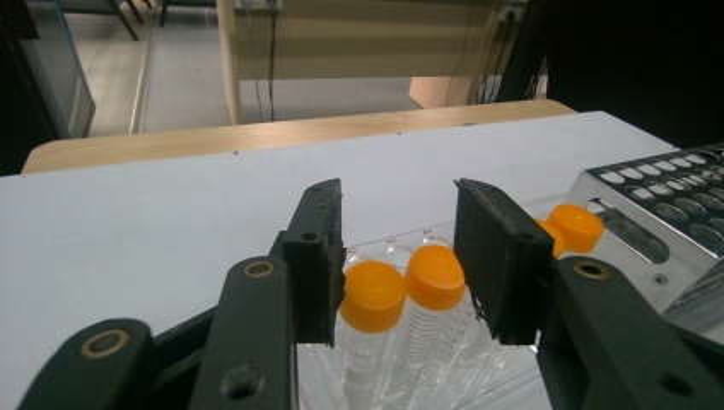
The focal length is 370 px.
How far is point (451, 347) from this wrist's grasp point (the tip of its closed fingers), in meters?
0.081

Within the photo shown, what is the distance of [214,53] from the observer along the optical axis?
278.6cm

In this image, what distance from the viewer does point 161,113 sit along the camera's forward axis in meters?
1.920

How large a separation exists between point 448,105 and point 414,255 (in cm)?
194.1

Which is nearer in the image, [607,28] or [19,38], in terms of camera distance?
[19,38]

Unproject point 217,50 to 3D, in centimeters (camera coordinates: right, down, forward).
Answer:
(-111.0, -119.2, 284.2)

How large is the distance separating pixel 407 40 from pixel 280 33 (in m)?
0.546

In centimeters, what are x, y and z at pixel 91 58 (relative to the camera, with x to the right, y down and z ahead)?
(-178.4, -96.5, 242.5)

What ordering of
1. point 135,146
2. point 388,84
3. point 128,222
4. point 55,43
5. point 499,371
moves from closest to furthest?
point 499,371, point 128,222, point 135,146, point 55,43, point 388,84

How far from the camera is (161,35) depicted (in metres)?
3.013

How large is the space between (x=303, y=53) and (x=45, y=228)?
4.516ft

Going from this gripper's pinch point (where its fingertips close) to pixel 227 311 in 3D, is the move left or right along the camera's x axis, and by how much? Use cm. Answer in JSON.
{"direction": "left", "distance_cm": 3.2}

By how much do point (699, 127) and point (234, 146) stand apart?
120.8 centimetres

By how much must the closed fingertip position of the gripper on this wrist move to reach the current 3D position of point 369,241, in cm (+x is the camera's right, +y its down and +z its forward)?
(-0.3, 2.8, 19.4)

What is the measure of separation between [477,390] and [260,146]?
349 millimetres

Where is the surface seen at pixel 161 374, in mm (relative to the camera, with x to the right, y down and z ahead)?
(-33, 28, 61)

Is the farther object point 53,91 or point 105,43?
point 105,43

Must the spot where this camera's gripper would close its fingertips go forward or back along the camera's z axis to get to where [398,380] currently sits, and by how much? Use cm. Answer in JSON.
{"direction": "forward", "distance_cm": 3.5}

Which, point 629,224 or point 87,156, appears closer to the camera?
point 629,224

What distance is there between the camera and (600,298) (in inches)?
2.44

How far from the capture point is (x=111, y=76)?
2.247 meters

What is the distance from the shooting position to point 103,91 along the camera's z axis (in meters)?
2.058

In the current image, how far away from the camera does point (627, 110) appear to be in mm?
1174

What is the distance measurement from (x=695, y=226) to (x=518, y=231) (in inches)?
10.07

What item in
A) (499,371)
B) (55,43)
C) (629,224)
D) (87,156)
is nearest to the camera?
(499,371)

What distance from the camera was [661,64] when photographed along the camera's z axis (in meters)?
1.058

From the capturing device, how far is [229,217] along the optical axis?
31.1 cm
